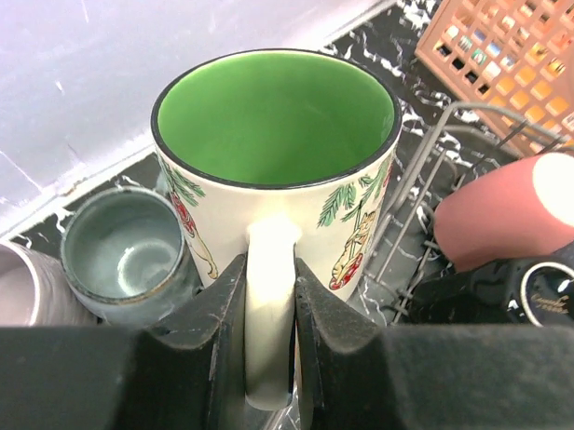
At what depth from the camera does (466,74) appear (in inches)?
16.37

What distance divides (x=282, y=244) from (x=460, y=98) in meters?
0.387

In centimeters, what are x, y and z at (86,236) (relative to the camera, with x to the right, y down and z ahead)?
(-13.1, 1.4, 23.3)

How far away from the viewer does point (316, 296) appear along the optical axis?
10.0cm

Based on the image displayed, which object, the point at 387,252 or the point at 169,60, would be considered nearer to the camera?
the point at 169,60

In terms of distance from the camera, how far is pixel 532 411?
3.0 centimetres

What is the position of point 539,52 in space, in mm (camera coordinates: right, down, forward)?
(233, -149, 342)

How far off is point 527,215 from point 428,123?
7.17 inches

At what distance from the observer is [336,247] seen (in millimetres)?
154

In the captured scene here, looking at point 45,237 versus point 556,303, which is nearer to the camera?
point 556,303

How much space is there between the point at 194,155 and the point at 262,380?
0.120m

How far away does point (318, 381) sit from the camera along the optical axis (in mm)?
73

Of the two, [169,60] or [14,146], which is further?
[169,60]

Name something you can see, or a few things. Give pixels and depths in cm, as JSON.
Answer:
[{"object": "small grey cup", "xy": [125, 250], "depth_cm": 27.8}, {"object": "green-lined mug", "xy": [278, 120], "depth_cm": 21.2}]

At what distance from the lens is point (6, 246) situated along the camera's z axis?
220 mm

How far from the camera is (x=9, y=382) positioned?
0.099ft

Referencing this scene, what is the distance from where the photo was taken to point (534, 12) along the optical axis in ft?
1.084

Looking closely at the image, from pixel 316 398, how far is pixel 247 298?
4.9 centimetres
